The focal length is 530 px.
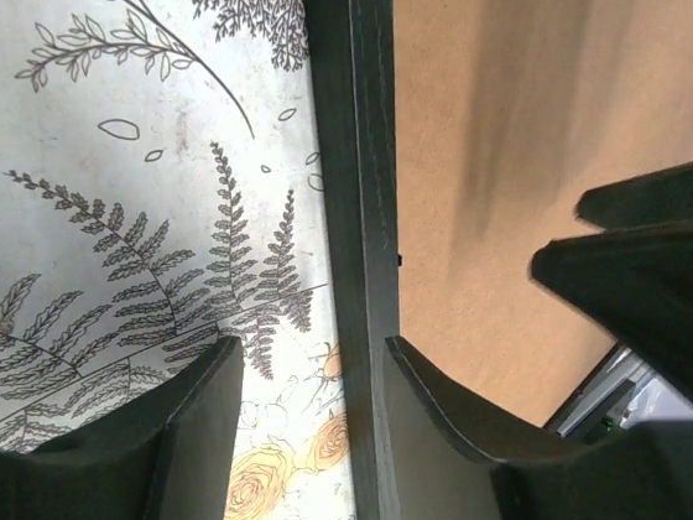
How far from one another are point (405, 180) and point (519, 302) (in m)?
0.129

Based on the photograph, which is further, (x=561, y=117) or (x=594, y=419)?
(x=594, y=419)

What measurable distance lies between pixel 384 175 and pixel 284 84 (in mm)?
40

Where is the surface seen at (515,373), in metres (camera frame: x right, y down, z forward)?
(0.096, 0.065, 0.307)

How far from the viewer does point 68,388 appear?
0.386ft

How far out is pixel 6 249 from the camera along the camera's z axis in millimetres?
99

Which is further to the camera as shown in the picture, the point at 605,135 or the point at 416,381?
the point at 605,135

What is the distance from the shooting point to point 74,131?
0.101 meters

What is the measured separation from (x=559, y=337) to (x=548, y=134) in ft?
0.515

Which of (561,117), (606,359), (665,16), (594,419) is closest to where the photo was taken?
(561,117)

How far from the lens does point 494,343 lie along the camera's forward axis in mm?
269

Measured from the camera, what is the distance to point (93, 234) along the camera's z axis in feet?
0.361

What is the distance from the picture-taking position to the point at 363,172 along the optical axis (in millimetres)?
148

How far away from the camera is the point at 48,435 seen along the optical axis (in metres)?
0.118

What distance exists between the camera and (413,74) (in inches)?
6.24

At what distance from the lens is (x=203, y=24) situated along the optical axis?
4.41 inches

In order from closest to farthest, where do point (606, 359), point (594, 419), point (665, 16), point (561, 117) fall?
point (561, 117)
point (665, 16)
point (606, 359)
point (594, 419)

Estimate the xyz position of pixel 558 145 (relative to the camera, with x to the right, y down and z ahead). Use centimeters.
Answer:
(9.5, -5.1, 24.4)

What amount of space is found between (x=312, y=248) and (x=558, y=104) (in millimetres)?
137

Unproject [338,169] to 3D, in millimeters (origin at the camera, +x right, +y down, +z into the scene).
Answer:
(-2, -25, 149)

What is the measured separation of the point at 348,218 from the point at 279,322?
38 mm

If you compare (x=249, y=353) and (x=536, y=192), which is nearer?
(x=249, y=353)
